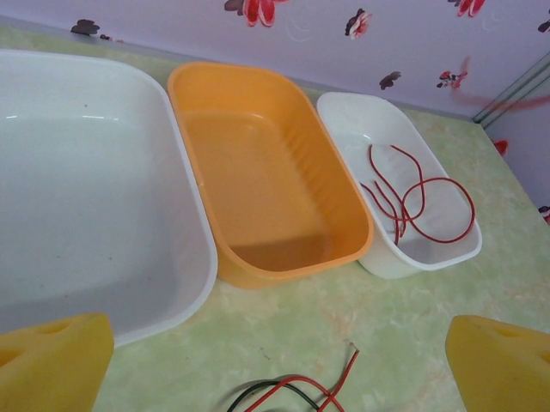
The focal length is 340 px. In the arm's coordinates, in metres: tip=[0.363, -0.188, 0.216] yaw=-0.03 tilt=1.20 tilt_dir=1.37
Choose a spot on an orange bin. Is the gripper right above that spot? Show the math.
Orange bin: at (289, 216)
Going straight down, the gripper lands at: (166, 399)
Gap right in the picture ≈ 0.094 m
Gap up in the picture ≈ 0.182 m
Picture right, in the arm's axes = (cos(yaw), sin(yaw)) = (cos(-0.03), sin(-0.03)) = (1.000, -0.030)
Picture up, in the arm's axes = (-sin(yaw), cos(yaw)) = (0.030, 1.000)
Move = gap right · picture right + gap up · picture up = 0.094 · (1.000, -0.030) + 0.182 · (0.030, 1.000) = (0.099, 0.179) m
New position = tip + move = (0.363, -0.188) + (0.099, 0.179) = (0.462, -0.009) m
Distance to move = √(0.099² + 0.179²) = 0.205 m
Lined up (within 0.02 m)? 0.205 ≥ 0.02, so no
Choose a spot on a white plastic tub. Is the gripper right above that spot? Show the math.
White plastic tub: at (106, 233)
Going straight down, the gripper lands at: (166, 399)
Gap right in the picture ≈ -0.076 m
Gap up in the picture ≈ 0.116 m
Picture right, in the arm's axes = (cos(yaw), sin(yaw)) = (cos(-0.03), sin(-0.03)) = (1.000, -0.030)
Picture up, in the arm's axes = (-sin(yaw), cos(yaw)) = (0.030, 1.000)
Move = gap right · picture right + gap up · picture up = -0.076 · (1.000, -0.030) + 0.116 · (0.030, 1.000) = (-0.073, 0.118) m
New position = tip + move = (0.363, -0.188) + (-0.073, 0.118) = (0.290, -0.070) m
Distance to move = √((-0.073)² + 0.118²) = 0.139 m
Lined up (within 0.02 m)? 0.139 ≥ 0.02, so no
